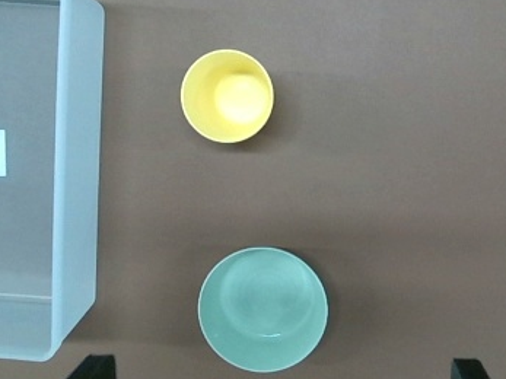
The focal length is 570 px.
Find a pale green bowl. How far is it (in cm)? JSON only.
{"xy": [261, 301], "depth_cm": 57.1}
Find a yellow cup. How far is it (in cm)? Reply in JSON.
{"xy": [225, 88], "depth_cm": 54.7}
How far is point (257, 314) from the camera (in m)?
0.573
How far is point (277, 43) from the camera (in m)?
0.545
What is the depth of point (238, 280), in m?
0.567
